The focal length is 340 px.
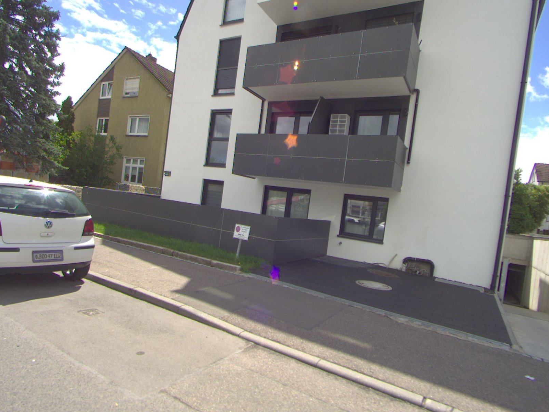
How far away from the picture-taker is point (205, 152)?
46.6 ft

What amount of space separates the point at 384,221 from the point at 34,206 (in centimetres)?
904

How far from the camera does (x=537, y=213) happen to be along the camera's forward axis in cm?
3797

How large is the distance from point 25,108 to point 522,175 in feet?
141

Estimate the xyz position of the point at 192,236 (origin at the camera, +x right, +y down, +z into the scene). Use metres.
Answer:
(-2.29, 0.81, 9.39)

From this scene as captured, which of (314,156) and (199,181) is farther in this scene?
(199,181)

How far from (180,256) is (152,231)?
119 inches

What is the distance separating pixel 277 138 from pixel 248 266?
481 centimetres

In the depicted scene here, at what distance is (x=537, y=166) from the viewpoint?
156ft

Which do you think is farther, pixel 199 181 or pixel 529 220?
pixel 529 220

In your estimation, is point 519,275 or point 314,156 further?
point 519,275

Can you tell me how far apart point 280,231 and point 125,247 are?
3833 mm

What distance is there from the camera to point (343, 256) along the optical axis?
1099cm

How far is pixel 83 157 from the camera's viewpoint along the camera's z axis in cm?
2200

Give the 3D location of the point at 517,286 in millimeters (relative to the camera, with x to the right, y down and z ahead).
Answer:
(18746, 5977, 26197)

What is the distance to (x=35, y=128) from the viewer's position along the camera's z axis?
16.0 m

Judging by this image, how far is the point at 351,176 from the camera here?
9.43 m

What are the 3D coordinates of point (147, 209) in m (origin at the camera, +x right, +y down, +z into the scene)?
(-3.91, 0.12, 10.36)

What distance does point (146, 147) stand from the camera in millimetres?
22828

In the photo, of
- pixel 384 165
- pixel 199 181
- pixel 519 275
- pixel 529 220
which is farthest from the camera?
pixel 529 220

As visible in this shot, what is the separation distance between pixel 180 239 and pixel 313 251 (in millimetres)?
3908

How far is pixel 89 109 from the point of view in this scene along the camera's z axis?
2636cm

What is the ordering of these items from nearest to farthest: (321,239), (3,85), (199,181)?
(321,239)
(199,181)
(3,85)
